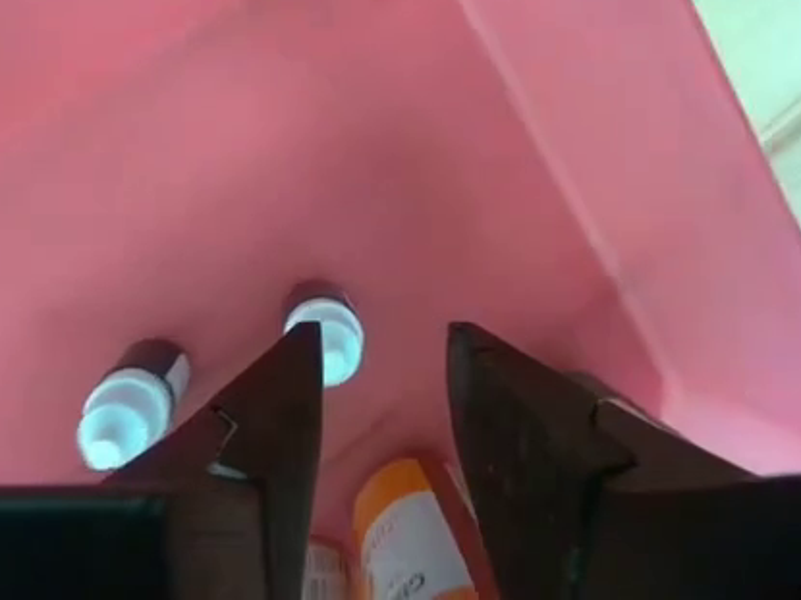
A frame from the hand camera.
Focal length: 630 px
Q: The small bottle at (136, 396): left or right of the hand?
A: left
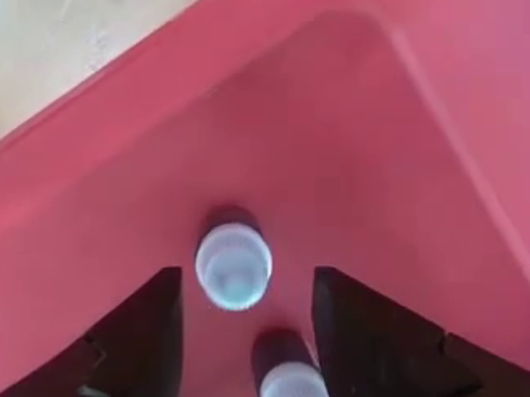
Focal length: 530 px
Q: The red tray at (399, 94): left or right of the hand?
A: right
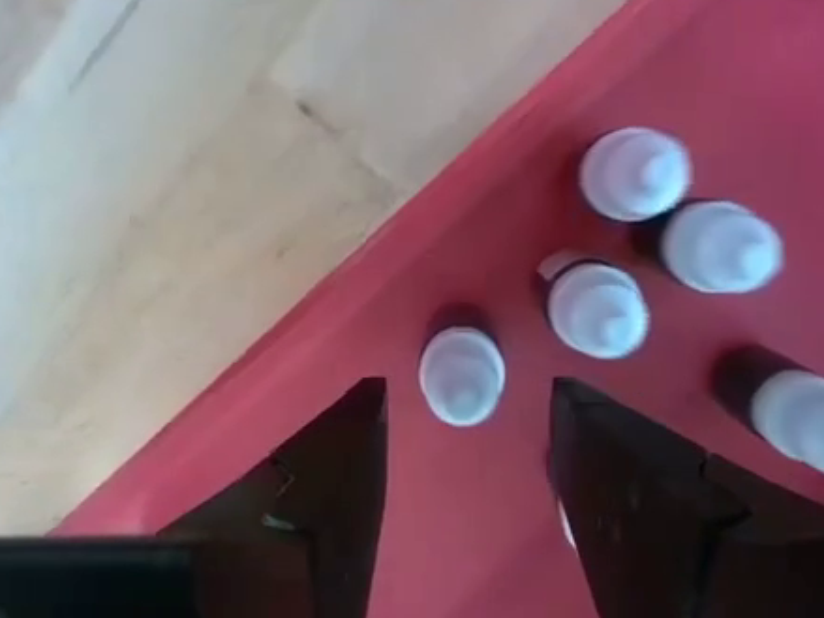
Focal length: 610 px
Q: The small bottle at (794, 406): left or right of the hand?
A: right
